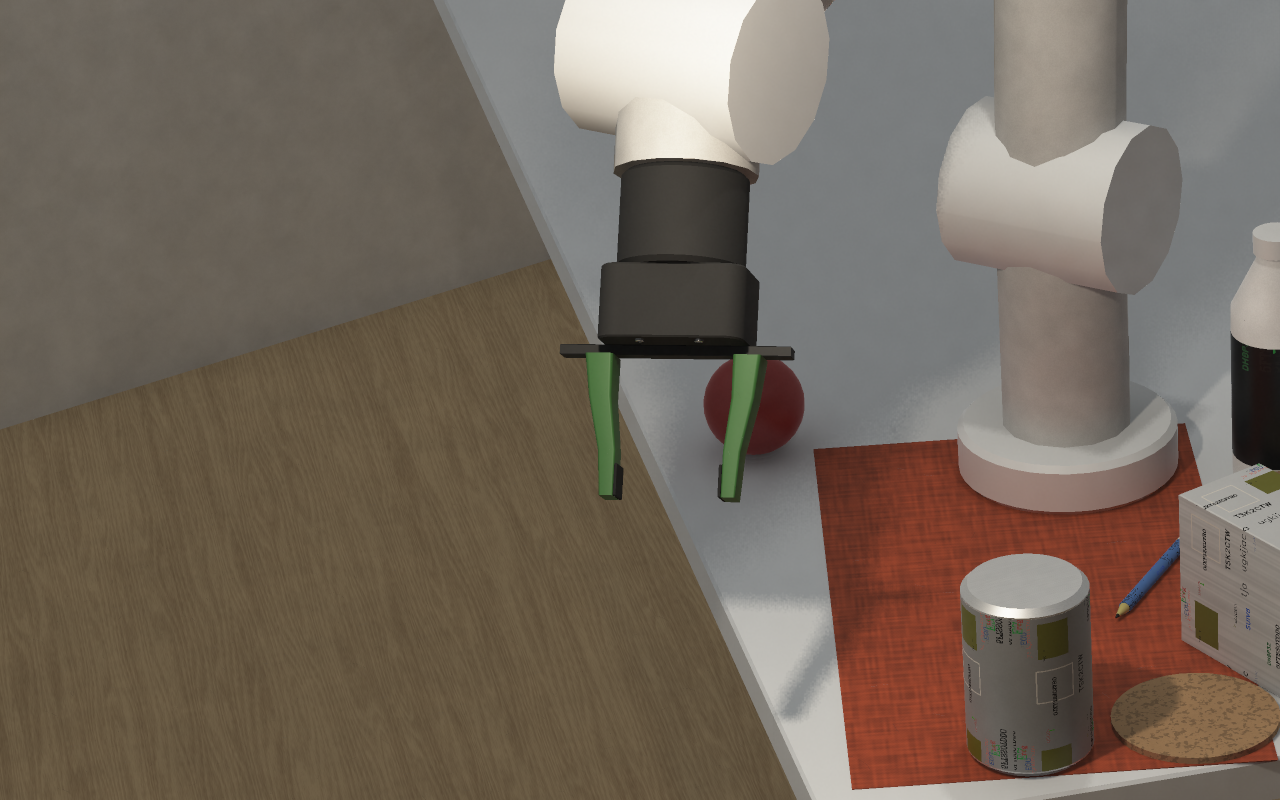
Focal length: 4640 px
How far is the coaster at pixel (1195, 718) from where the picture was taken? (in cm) 271
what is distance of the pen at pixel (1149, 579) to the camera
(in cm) 285
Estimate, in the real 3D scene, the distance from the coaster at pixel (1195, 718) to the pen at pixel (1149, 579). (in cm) 17
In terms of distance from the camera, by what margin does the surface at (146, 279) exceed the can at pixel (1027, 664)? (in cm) 268
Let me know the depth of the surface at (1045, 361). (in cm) 294
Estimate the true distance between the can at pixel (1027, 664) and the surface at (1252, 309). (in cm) 39
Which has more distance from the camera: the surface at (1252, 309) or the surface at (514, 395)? surface at (514, 395)
